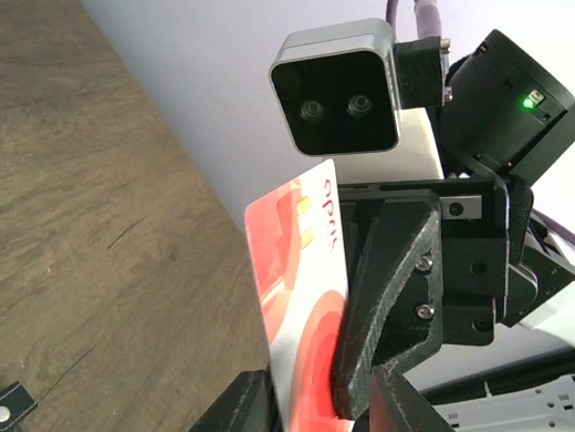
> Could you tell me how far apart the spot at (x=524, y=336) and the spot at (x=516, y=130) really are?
~62.4 cm
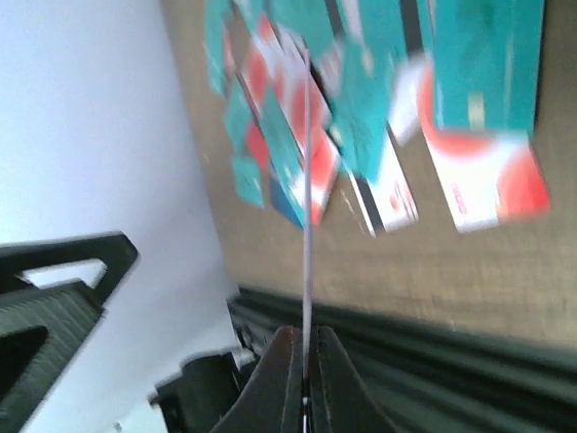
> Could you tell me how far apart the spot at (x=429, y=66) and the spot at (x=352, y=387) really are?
~18.3 cm
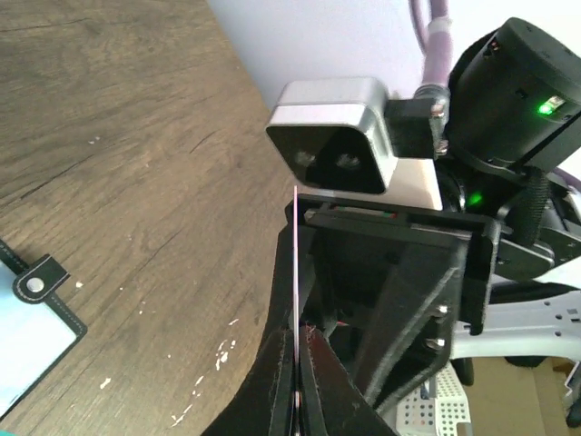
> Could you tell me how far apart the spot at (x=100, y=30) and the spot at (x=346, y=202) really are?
~34.4 cm
